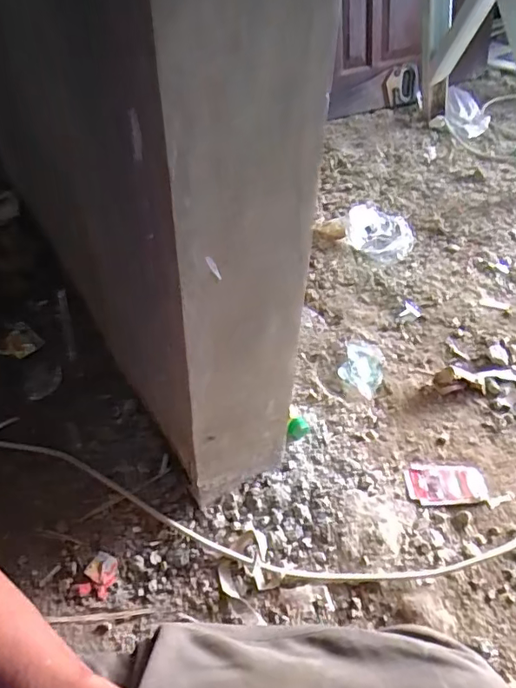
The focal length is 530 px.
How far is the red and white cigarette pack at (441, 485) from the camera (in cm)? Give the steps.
Opposite edges: (405, 485), (486, 485)
True size ≈ 12.9 cm
Size in pixels = 486 − 405 = 81 px
Distance from the camera = focal length × true size / size in pixels = 530 × 12.9 / 81 = 84.4 cm
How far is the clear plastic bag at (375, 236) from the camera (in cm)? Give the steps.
Opposite edges: (346, 236), (413, 236)
True size ≈ 16.2 cm
Size in pixels = 413 − 346 = 67 px
Distance from the camera = focal length × true size / size in pixels = 530 × 16.2 / 67 = 128.1 cm
